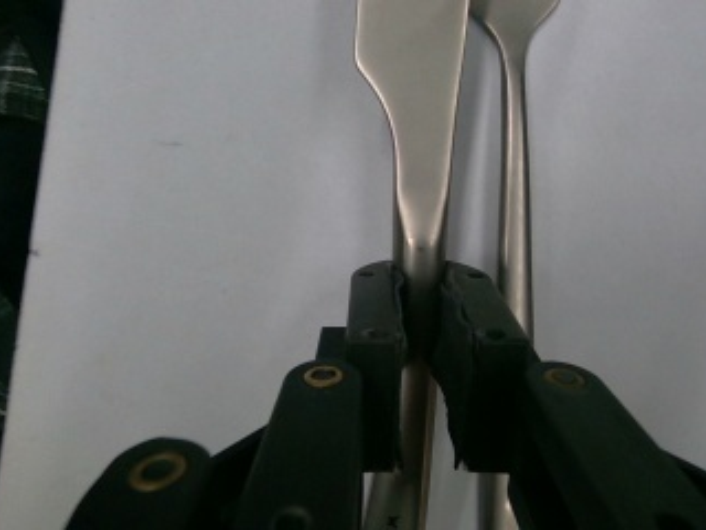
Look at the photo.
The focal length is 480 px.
Query: Is the silver metal fork at (515, 166) less than 0.2m out from the lens?
(A) No
(B) Yes
Result: B
Query: Which one is more distant from the lens: the spot at (14, 146) or the flat silver metal table knife at (411, 122)?
(A) the spot at (14, 146)
(B) the flat silver metal table knife at (411, 122)
Result: A
Query: What depth does the camera see the spot at (607, 162) at?
(A) 0.106m
(B) 0.069m
Result: A
Query: Nearer to camera: the spot at (272, 312), or the spot at (504, 374)?
(A) the spot at (272, 312)
(B) the spot at (504, 374)
Result: B
